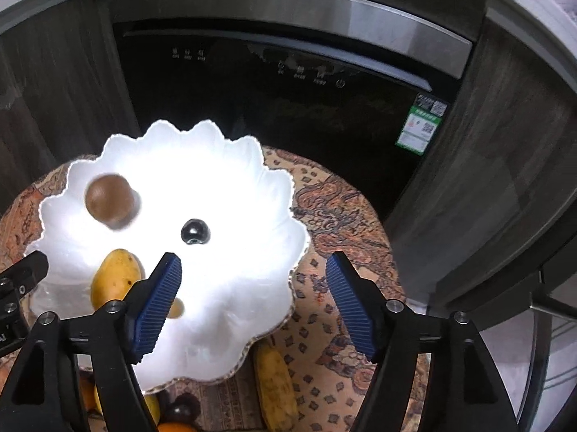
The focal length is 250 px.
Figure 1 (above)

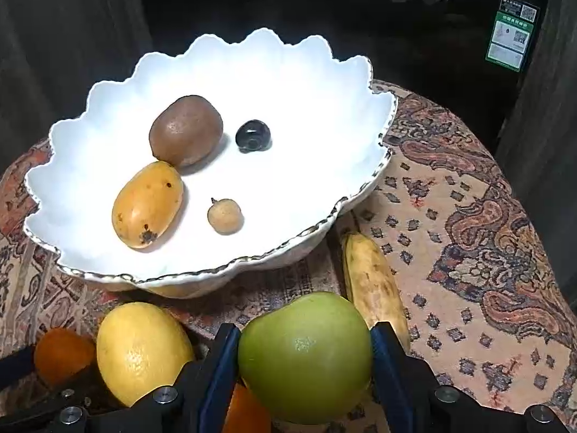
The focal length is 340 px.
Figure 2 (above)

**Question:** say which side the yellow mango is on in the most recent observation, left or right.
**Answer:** Left.

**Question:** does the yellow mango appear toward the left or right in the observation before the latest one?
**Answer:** Left.

